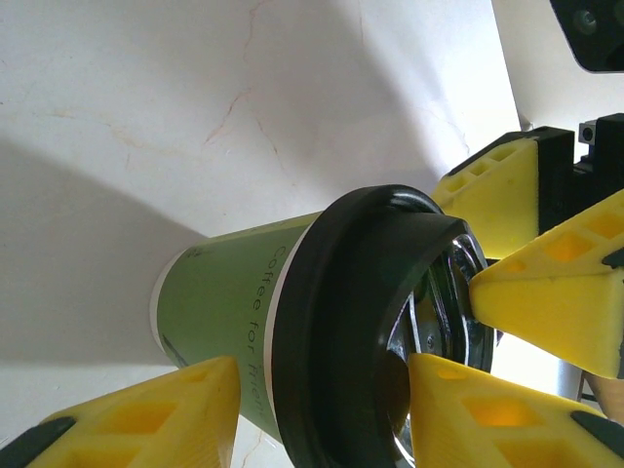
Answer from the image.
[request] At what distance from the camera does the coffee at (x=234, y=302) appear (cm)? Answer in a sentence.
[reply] The z-distance from the camera to the coffee at (x=234, y=302) is 10.9 cm.
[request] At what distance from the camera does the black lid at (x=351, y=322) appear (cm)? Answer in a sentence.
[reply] The z-distance from the camera to the black lid at (x=351, y=322) is 8.3 cm.
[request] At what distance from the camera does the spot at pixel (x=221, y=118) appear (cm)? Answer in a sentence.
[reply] The z-distance from the camera to the spot at pixel (x=221, y=118) is 19.5 cm.
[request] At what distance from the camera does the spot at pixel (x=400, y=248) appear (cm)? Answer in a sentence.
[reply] The z-distance from the camera to the spot at pixel (x=400, y=248) is 8.9 cm.
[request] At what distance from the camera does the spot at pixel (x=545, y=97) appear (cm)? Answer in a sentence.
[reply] The z-distance from the camera to the spot at pixel (x=545, y=97) is 56.6 cm.
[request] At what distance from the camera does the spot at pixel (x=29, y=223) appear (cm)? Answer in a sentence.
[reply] The z-distance from the camera to the spot at pixel (x=29, y=223) is 13.6 cm.
